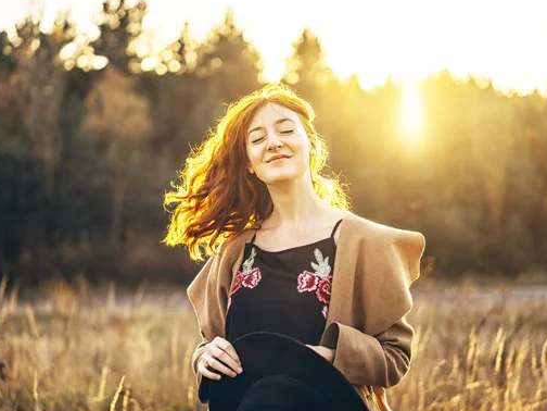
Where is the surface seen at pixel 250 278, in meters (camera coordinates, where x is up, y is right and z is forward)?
(-0.24, -0.08, 2.60)

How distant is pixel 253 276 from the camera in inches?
102

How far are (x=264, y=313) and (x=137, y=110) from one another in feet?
75.8

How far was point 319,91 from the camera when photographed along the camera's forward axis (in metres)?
27.4

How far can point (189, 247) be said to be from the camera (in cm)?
298

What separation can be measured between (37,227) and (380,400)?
19666 millimetres

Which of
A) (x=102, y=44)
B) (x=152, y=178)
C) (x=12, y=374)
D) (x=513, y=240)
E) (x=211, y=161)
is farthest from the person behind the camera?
(x=102, y=44)

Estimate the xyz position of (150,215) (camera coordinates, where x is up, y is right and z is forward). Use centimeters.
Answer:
(-31, -372, 2436)

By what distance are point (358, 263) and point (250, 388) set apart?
0.51m

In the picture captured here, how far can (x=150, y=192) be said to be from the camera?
24415 millimetres

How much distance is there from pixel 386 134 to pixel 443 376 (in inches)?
740

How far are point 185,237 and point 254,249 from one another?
0.40 m

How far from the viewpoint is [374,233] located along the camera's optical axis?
8.08 feet

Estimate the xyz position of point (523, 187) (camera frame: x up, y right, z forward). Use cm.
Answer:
(45, 632, 2034)

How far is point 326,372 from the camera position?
2.12 metres

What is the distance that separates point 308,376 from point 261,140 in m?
0.89

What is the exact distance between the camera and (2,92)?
2235cm

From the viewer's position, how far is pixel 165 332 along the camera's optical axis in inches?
359

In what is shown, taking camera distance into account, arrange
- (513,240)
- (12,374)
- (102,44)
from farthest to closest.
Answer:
(102,44), (513,240), (12,374)

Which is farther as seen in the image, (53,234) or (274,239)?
(53,234)

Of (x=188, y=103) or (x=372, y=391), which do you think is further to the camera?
(x=188, y=103)

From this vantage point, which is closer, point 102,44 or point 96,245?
point 96,245

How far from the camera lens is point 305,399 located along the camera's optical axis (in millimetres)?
2144
